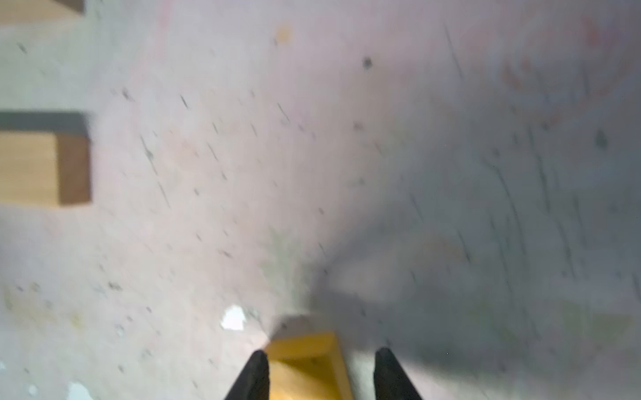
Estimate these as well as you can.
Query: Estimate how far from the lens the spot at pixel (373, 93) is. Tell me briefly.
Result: It's roughly 0.107 m from the lens.
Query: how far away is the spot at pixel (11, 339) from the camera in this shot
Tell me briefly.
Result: Estimated at 0.160 m.
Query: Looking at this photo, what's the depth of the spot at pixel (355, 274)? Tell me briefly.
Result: Roughly 0.115 m.
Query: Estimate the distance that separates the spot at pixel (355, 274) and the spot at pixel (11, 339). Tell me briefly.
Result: 0.194 m
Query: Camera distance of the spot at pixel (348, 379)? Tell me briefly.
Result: Maybe 0.118 m.
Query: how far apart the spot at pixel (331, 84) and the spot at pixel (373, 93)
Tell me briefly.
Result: Estimated: 0.016 m.
